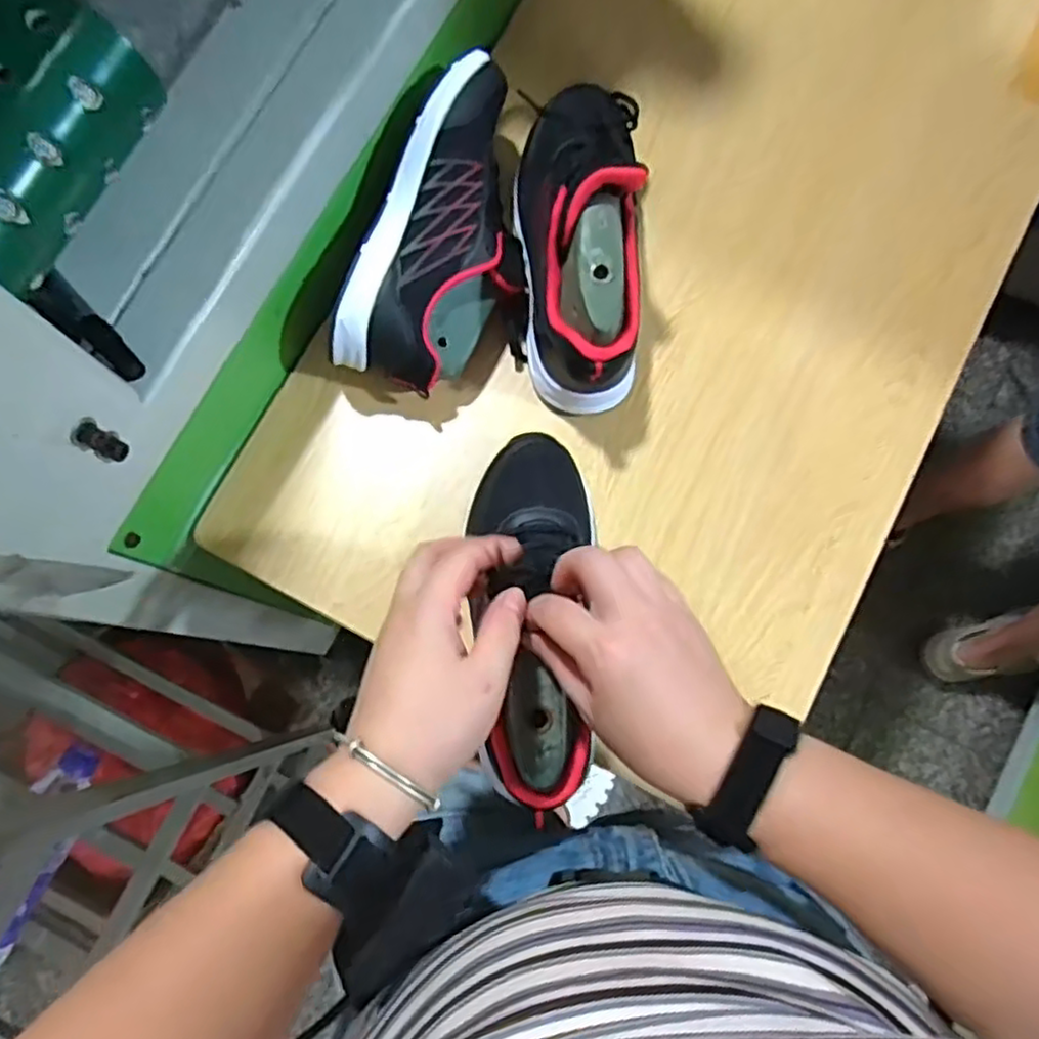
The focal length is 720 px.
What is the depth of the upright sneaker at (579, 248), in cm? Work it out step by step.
Edge pixels: (585, 82), (568, 415)
Actual size parallel to the image plane ≈ 24.6 cm
Size in the image = sqrt((585 - 568)^2 + (415 - 82)^2) = 333 px
Distance = focal length * actual size / size in the image = 720 * 24.6 / 333 = 53.2 cm
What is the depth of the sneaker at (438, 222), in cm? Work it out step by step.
Edge pixels: (487, 50), (348, 369)
Actual size parallel to the image plane ≈ 26.3 cm
Size in the image = sqrt((487 - 348)^2 + (369 - 50)^2) = 348 px
Distance = focal length * actual size / size in the image = 720 * 26.3 / 348 = 54.4 cm
